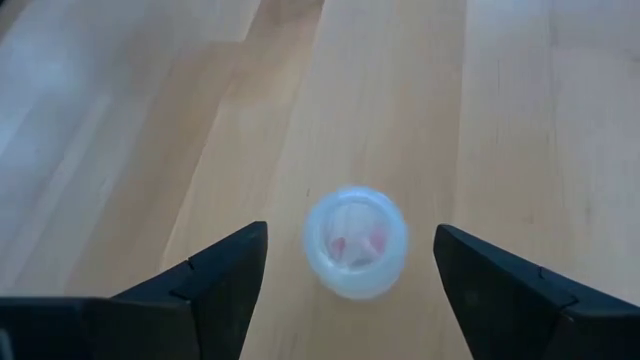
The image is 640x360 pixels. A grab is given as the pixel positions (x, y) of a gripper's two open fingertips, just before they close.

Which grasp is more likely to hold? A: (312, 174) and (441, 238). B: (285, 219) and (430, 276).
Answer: B

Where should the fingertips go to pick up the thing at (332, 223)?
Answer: [[291, 212], [426, 275]]

